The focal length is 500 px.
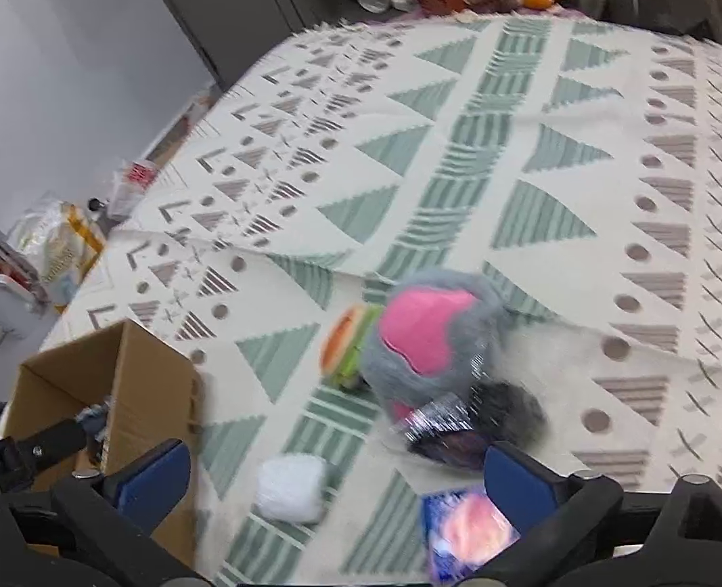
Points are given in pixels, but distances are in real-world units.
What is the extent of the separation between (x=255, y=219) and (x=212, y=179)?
0.114 meters

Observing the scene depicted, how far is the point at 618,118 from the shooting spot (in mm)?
385

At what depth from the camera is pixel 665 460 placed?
0.240 m

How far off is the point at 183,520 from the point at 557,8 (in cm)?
67.2

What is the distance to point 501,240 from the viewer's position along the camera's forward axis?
357 mm

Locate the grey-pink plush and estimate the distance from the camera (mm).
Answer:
(430,344), 267 mm

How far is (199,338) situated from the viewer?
43.9 cm

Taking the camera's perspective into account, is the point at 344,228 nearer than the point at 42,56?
Yes

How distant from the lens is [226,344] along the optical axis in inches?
16.67

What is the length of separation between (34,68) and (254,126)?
103.5 cm

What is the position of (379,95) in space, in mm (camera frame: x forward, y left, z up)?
(534, -23, 220)

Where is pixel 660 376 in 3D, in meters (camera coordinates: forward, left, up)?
(0.264, -0.181, -0.047)

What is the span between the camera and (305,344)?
0.388 metres

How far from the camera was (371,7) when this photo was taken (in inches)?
30.27

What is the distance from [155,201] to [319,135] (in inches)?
8.93

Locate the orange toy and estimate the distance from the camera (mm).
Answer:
(345, 348), 314 mm

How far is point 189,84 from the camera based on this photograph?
1.587 m

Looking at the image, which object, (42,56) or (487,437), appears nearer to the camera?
(487,437)

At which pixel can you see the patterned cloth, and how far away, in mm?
(524, 162), 398 mm

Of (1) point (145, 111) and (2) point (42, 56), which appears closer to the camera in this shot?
(2) point (42, 56)
